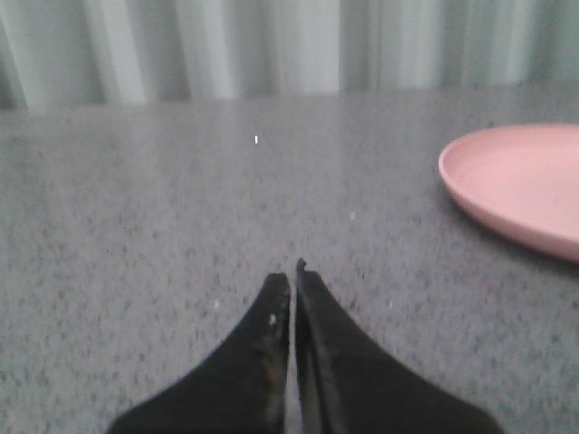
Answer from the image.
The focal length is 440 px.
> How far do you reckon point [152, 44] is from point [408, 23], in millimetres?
367mm.
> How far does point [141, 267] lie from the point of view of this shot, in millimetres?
270mm.
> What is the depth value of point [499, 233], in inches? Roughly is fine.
10in.
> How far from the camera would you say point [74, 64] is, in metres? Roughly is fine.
0.66m.
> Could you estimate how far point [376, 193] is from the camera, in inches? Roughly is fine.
13in.
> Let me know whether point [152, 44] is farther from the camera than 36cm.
Yes.
